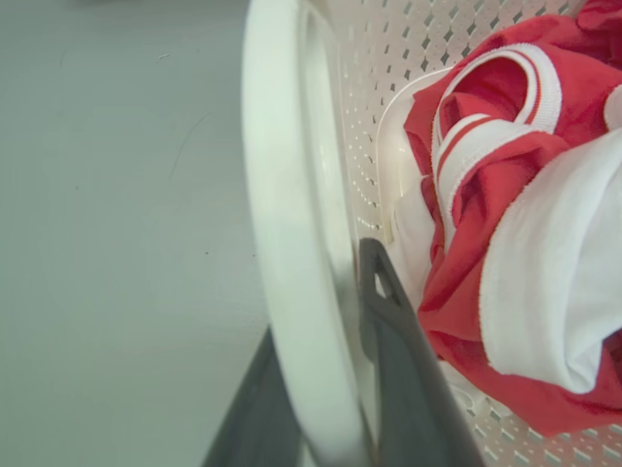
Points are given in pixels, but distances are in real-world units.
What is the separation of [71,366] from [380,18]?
258 millimetres

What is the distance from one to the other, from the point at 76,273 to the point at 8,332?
0.059 metres

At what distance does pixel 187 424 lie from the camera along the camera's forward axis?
22.9 centimetres

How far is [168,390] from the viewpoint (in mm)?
231

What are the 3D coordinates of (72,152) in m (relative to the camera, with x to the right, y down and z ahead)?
(-0.149, -0.051, 0.244)

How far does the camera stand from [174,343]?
0.232 metres

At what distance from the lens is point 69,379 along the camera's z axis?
236 mm

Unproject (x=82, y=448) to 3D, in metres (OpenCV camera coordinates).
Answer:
(-0.141, 0.132, 0.233)

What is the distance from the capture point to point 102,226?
240 mm

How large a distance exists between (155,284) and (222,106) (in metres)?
0.116

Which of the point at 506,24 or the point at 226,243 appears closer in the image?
the point at 506,24

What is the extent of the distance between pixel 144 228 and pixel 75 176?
5.6 centimetres

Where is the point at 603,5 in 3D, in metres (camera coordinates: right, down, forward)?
(0.129, -0.101, 0.151)

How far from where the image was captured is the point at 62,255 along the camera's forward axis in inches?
9.49

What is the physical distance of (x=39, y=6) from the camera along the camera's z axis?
25.2cm

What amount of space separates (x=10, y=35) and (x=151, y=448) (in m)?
0.281

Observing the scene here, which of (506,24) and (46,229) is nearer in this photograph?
(506,24)

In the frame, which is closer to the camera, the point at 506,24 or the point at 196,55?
the point at 506,24

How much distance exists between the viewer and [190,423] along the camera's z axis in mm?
229

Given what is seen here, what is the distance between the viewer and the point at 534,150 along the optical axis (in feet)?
0.384

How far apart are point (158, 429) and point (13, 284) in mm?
129
